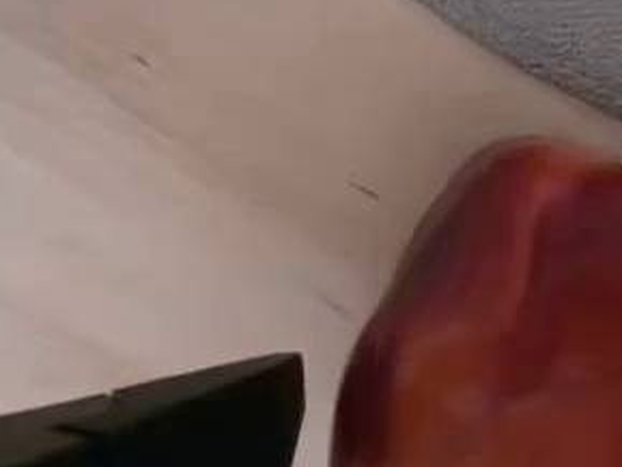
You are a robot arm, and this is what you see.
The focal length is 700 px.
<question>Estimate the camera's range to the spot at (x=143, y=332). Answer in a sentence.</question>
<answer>Looking through the camera, the spot at (x=143, y=332) is about 15.5 cm away.</answer>
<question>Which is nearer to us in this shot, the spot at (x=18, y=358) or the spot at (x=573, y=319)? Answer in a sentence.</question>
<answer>Out of the spot at (x=18, y=358) and the spot at (x=573, y=319), closest to the camera is the spot at (x=573, y=319).</answer>
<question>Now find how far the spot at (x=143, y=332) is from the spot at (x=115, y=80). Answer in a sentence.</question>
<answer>Measured in 3D, the distance from the spot at (x=115, y=80) to the spot at (x=143, y=332) is 5.2 cm.</answer>
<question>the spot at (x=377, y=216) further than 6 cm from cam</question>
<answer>Yep</answer>
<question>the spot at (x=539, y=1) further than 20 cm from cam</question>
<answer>Nope</answer>
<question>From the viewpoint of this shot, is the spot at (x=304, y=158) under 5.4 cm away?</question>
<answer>Nope</answer>
